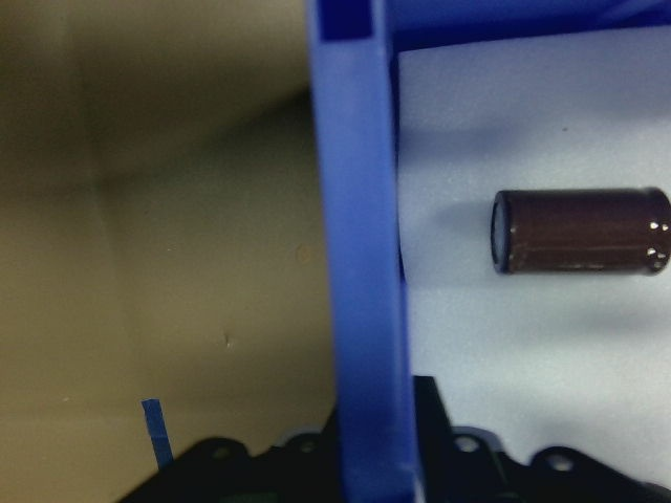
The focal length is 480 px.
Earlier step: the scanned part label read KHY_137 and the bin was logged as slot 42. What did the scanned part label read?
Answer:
KHY_137
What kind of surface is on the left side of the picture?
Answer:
A plain tan or brownish surface
please estimate depth for the blue wall near (x=356, y=210)
Answer:
3 inches
For this image, is the camera closer to the point at (x=612, y=94) or not, when compared with the point at (x=63, y=82)? Write 1 for yes and 0 for no.
Answer:
1
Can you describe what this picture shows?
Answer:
A dark brown cylinder lies on a whitish surface inside a blue-walled container, with a tan surface to the left and dark gripper parts along the bottom edge.
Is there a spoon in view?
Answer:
No, there is no spoon in view.
